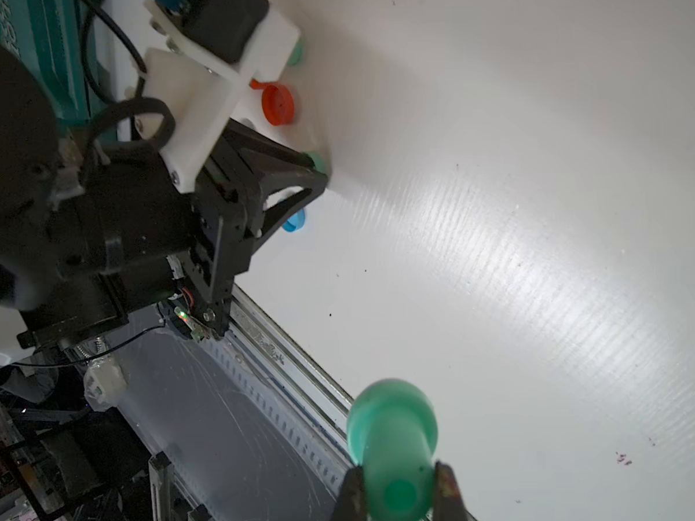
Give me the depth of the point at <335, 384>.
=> It's 349 millimeters away.
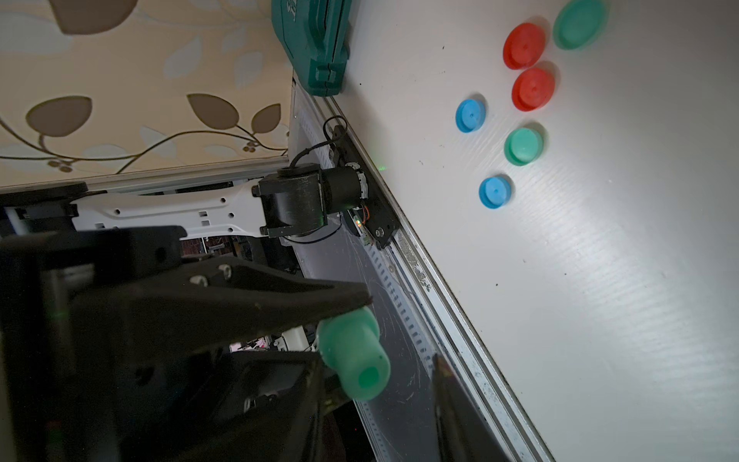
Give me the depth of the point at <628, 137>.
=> It's 148 millimeters away.
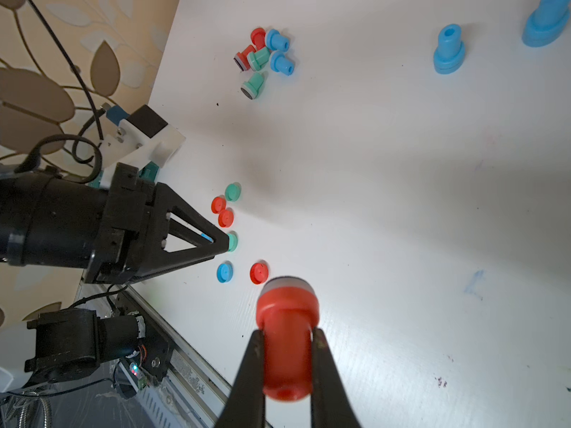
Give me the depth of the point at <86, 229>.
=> It's 173 millimeters away.
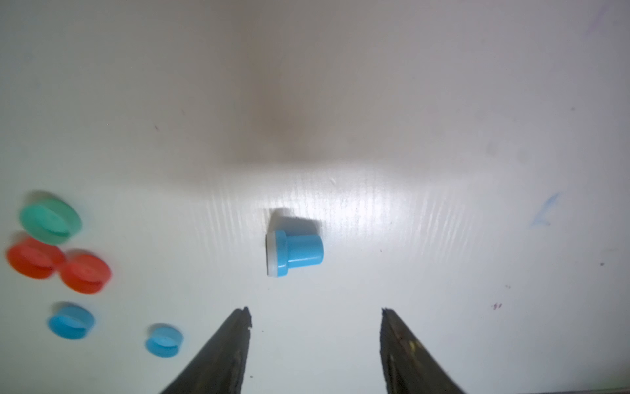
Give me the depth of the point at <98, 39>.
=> It's 98 millimeters away.
